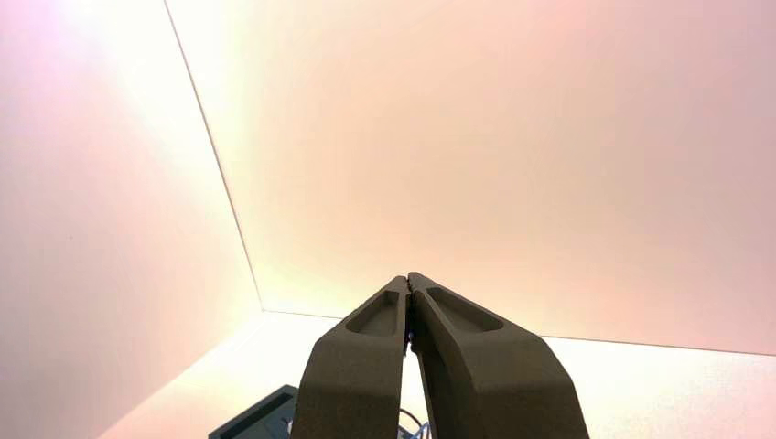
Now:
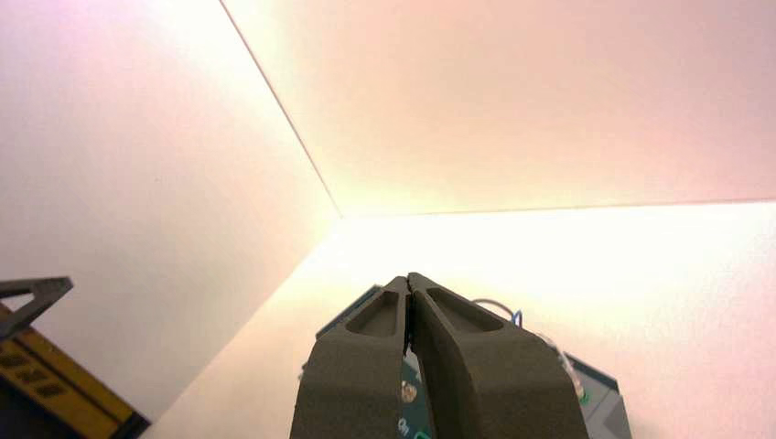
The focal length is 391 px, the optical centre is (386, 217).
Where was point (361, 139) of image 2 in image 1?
[302, 231]
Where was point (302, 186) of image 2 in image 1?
[232, 266]
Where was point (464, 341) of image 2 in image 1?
on the gripper
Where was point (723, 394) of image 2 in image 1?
out of view
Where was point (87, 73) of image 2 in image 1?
[36, 115]
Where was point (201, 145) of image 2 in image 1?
[136, 207]
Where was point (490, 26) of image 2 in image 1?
[435, 157]
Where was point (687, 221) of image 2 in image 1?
[585, 355]
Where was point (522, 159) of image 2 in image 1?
[450, 276]
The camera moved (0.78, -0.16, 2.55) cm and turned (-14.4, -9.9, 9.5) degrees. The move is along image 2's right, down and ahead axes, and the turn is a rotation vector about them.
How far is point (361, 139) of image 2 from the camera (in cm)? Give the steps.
Same point in image 1: (302, 231)
Lens distortion: small
Without the rotation = (302, 231) rotated by (14.4, 9.9, -9.5) degrees = (365, 141)
Disparity in x = 365 - 361 = 4 px, too small to triangulate
Depth ≈ 85.1 cm
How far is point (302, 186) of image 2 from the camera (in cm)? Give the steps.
Same point in image 1: (232, 266)
Lens distortion: small
Without the rotation = (232, 266) rotated by (14.4, 9.9, -9.5) degrees = (308, 185)
Disparity in x = 308 - 302 = 6 px, too small to triangulate
Depth ≈ 98.2 cm
